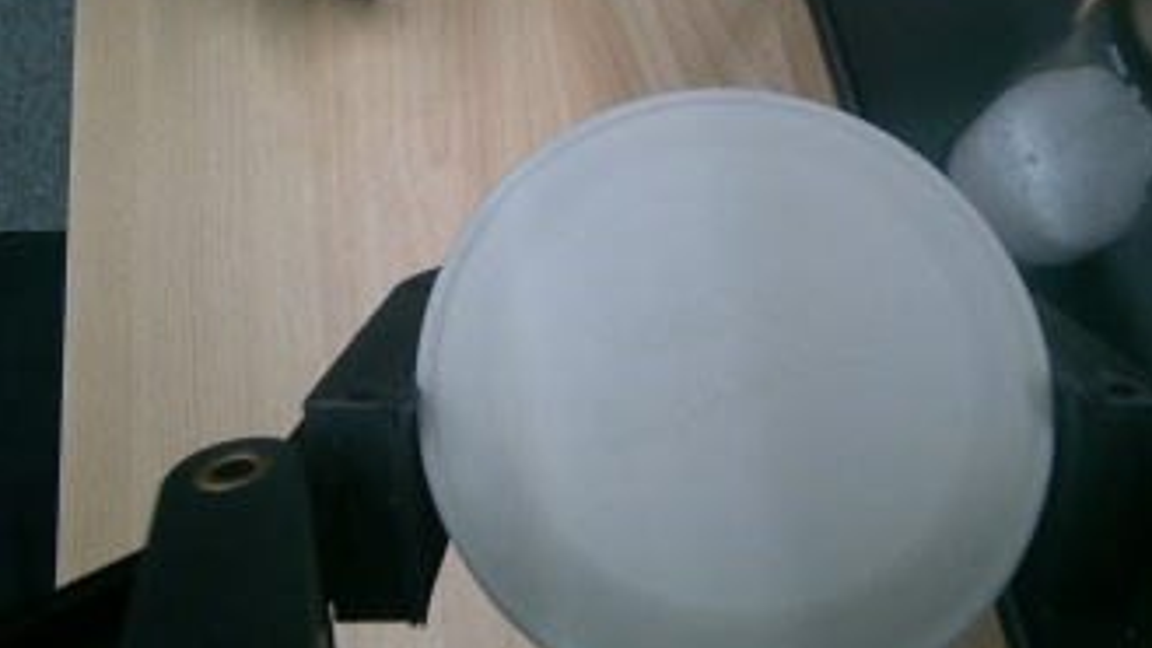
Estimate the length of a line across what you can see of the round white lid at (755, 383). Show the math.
Actual size ~ 6.2 cm
Endpoints: (418, 383), (1048, 383)
Size in pixels = 1048 - 418 = 630 px
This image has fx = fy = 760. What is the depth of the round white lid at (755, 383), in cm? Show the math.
Depth = focal length * actual size / size in pixels = 760 * 6.2 / 630 = 7.5 cm
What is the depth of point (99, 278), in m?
0.275
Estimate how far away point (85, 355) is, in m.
0.266
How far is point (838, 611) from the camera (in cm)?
6.8
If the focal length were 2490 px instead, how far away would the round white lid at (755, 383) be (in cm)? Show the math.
Depth = focal length * actual size / size in pixels = 2490 * 6.2 / 630 = 24.5 cm
